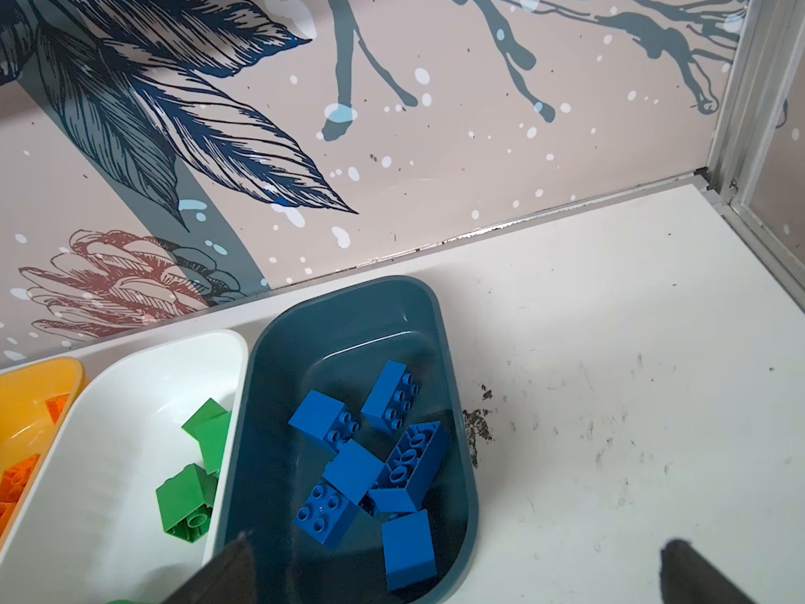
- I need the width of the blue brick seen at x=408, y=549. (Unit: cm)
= 3.1
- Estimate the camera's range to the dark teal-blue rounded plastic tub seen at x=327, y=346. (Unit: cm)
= 39.5
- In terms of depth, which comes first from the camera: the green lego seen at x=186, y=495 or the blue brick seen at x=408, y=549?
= blue brick
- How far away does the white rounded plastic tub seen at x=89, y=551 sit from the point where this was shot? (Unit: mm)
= 324
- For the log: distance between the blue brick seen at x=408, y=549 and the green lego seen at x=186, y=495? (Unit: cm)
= 18.6
